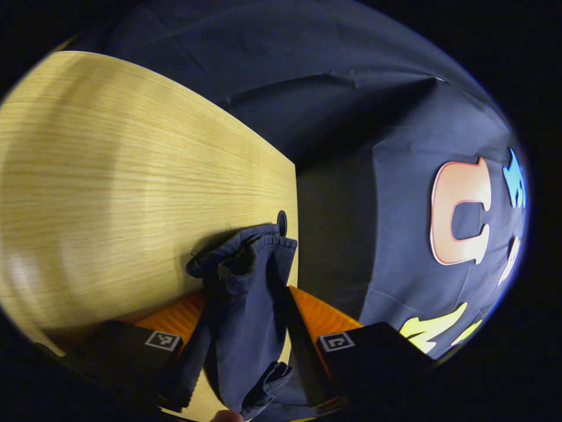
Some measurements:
Q1. Find the depth of pixel (x=330, y=180).
A1. 15.8 in

Q2. Pixel (x=350, y=223) is how far from the camera?
A2. 15.0 in

Q3. Relative to the camera, is pixel (x=163, y=298) nearer than pixel (x=274, y=91)? Write 1 for yes and 0 for no.
A3. 1

Q4. How far off is pixel (x=346, y=156) from whoever took this picture?
A4. 15.0 in

Q5. What's nearer the camera in this picture, pixel (x=165, y=331) or pixel (x=326, y=176)?
A5. pixel (x=165, y=331)

Q6. Please give distance of pixel (x=165, y=331) from pixel (x=330, y=180).
A6. 16.0 in

Q7. What distance separates pixel (x=326, y=176) from pixel (x=350, y=223)?
A7. 5.0 in

